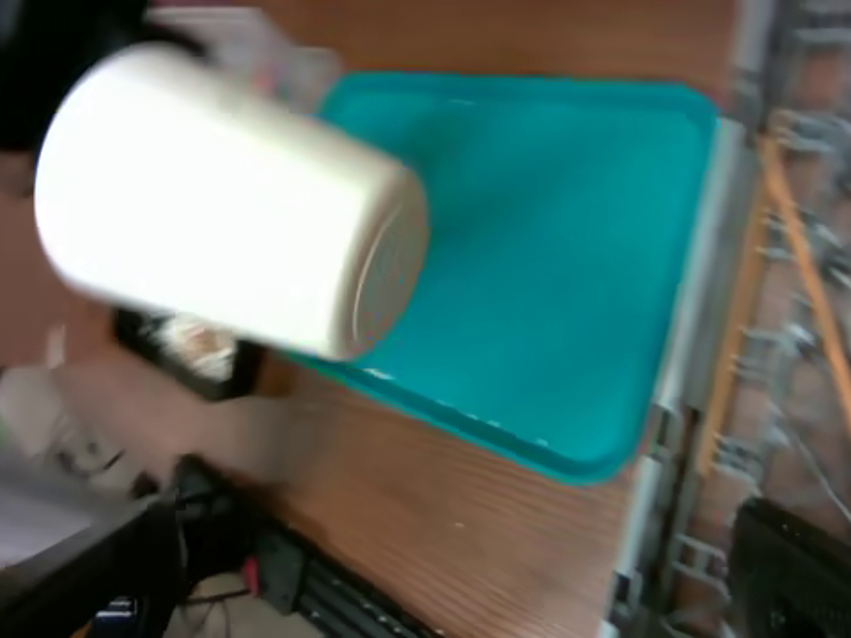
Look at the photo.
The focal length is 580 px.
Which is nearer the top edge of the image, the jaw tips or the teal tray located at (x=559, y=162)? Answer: the teal tray located at (x=559, y=162)
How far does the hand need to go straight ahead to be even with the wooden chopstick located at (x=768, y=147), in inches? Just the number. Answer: 11.5
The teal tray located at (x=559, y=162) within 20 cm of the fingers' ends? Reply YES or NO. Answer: NO
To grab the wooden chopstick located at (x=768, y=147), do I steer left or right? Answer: right
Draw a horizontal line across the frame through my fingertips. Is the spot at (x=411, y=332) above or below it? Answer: above
